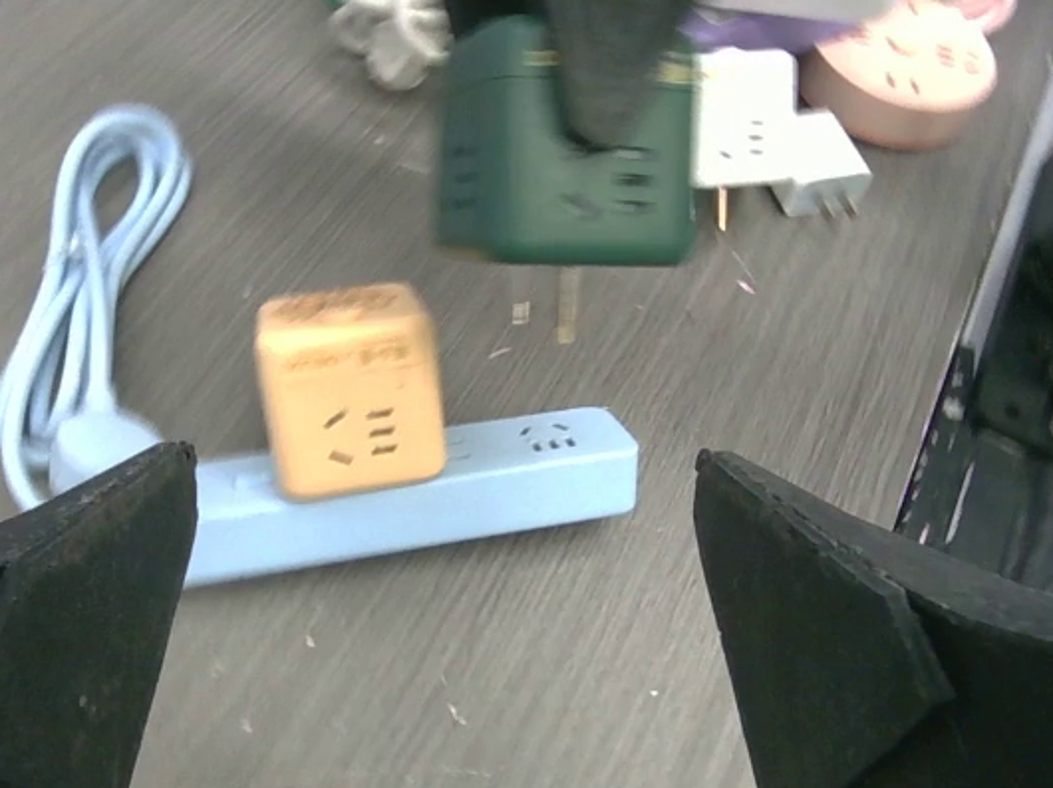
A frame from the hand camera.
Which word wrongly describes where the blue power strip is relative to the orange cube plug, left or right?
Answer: left
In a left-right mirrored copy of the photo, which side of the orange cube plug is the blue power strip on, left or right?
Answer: left
